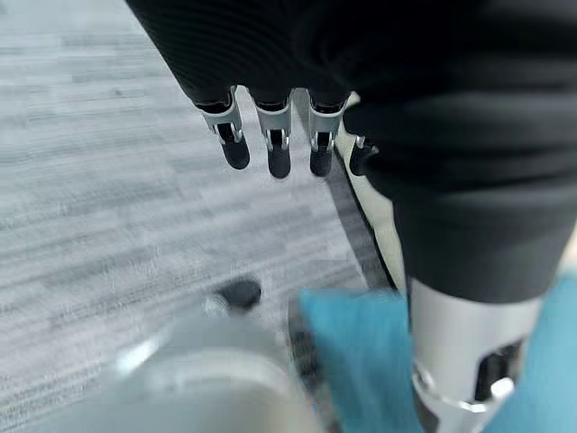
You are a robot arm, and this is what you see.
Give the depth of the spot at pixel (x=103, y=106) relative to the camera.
24.8 inches
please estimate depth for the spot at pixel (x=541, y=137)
1.7 inches
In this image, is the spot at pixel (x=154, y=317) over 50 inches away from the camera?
no
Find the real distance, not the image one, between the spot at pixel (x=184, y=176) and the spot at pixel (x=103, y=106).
9.5 inches
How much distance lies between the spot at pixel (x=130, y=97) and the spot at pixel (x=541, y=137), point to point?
31.2 inches
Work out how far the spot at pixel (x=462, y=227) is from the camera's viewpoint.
2.1 inches
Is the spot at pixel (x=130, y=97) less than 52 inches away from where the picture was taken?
yes
